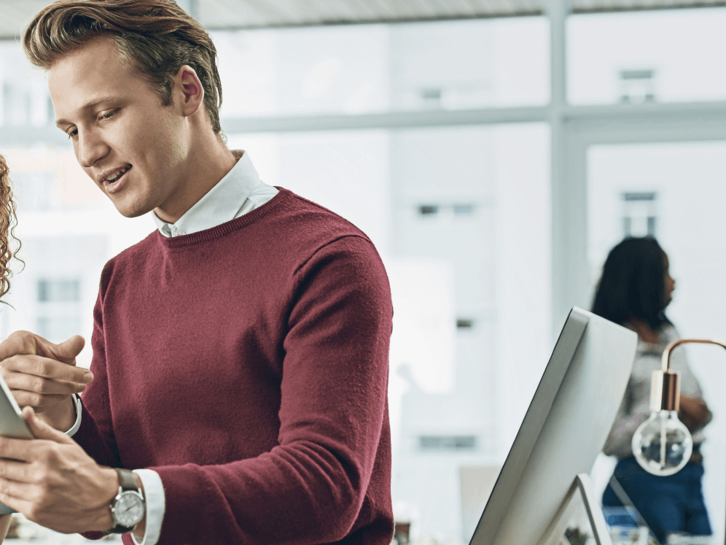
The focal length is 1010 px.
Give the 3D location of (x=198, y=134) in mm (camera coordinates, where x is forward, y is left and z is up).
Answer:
(1311, 214, 179)

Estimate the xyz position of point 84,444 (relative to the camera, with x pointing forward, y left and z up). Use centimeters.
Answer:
(130, 36, -22)

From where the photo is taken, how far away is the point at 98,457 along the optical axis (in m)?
1.32

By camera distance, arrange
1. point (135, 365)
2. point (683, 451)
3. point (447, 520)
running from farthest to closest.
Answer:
point (447, 520), point (683, 451), point (135, 365)

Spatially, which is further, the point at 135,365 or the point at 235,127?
the point at 235,127

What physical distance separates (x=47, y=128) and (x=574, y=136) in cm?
231

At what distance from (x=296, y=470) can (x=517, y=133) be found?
133 inches

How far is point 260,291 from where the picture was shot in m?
1.17

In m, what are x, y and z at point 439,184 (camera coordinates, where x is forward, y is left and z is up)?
(4.22, -0.32, 0.37)

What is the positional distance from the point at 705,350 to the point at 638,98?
1040 mm

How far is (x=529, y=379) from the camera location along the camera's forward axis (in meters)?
4.14

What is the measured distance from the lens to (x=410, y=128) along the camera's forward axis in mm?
4247

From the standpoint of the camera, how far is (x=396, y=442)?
420cm

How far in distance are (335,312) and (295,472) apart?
0.19 m

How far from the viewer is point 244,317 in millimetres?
1166

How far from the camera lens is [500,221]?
4173 mm

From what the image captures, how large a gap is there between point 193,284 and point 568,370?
47 centimetres

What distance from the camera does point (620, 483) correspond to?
11.9ft

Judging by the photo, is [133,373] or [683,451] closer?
[133,373]

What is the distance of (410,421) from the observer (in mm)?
4197

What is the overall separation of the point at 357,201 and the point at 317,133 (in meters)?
0.34

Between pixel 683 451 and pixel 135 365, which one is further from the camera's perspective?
pixel 683 451

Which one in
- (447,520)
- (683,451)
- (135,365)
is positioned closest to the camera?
(135,365)
